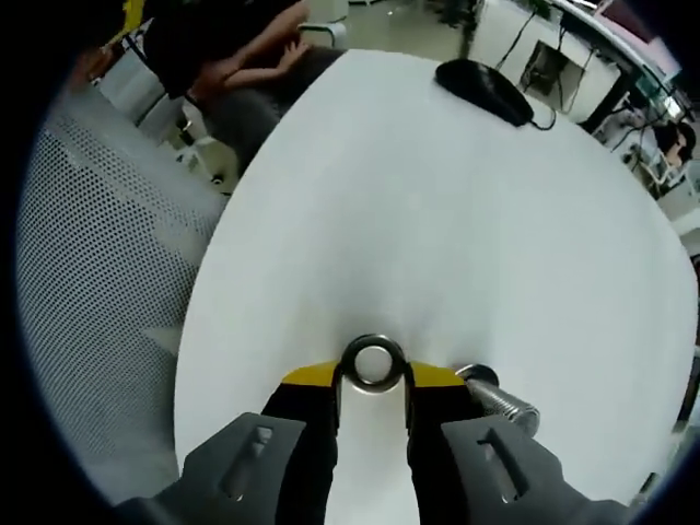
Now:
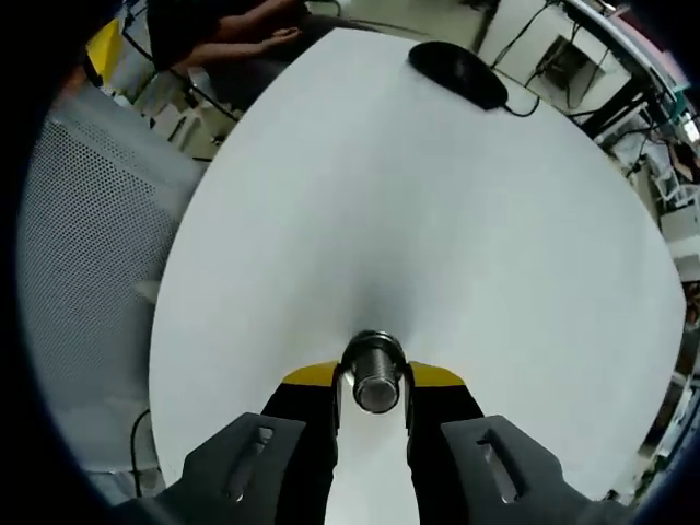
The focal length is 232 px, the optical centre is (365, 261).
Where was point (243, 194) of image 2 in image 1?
[280, 224]
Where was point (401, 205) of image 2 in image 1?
[466, 227]
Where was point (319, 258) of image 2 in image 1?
[389, 294]
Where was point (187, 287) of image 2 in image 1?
[215, 338]
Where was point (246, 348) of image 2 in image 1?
hidden
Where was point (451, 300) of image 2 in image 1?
[523, 319]
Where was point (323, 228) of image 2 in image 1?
[388, 259]
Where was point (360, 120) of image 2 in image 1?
[403, 140]
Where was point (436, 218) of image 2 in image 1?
[499, 238]
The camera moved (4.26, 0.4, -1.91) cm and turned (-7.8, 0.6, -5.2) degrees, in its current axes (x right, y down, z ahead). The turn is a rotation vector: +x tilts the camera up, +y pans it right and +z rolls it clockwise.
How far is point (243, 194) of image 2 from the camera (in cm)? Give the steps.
Same point in image 1: (280, 224)
Lens distortion: too large to triangulate
Estimated depth ≈ 16.4 cm
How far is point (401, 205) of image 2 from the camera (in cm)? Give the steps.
Same point in image 1: (466, 227)
Lens distortion: too large to triangulate
Estimated depth ≈ 16.0 cm
